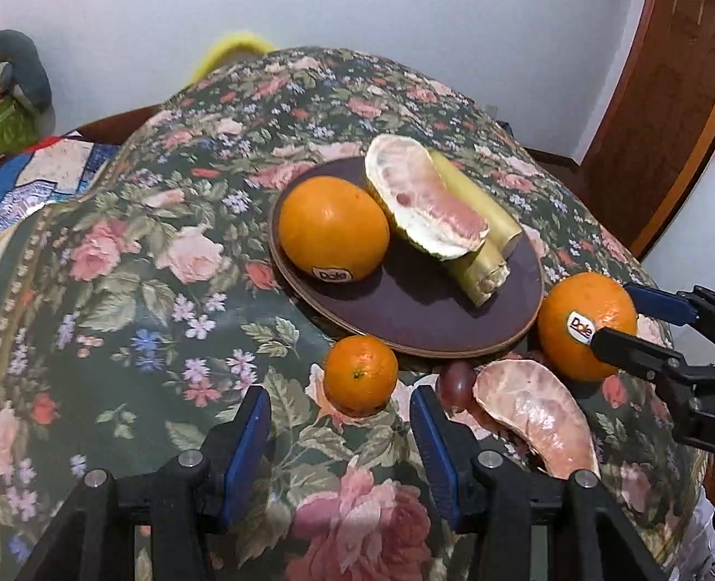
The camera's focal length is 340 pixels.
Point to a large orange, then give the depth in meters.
(586, 325), 0.150 meters

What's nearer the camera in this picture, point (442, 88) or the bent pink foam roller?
I can't find the bent pink foam roller in this picture.

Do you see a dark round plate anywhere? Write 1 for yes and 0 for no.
1

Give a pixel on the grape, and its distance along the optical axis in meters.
(457, 386), 0.154 meters

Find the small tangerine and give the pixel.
(360, 374)

